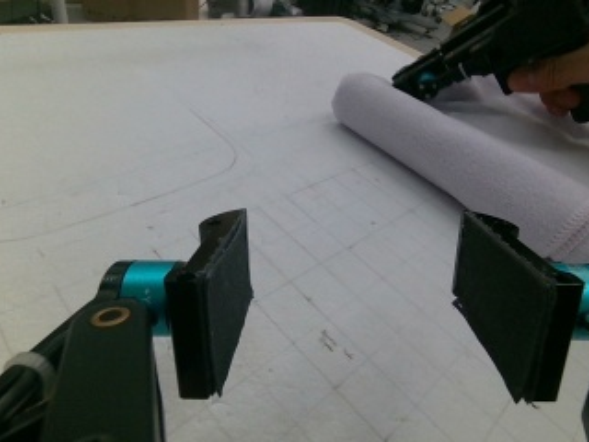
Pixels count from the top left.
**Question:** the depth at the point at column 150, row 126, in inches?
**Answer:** About 9.9 inches from the camera.

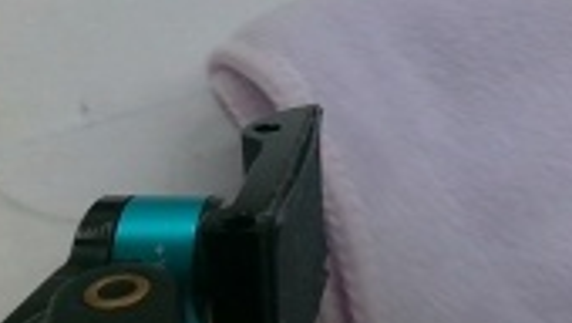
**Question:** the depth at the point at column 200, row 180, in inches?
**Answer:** About 5.7 inches from the camera.

